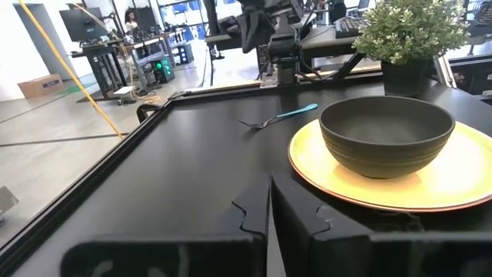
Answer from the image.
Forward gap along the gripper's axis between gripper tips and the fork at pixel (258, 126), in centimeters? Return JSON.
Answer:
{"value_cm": 42.4}
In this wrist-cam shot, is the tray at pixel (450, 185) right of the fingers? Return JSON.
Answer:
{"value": true}
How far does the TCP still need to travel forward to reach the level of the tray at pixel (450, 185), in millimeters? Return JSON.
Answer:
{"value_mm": 152}
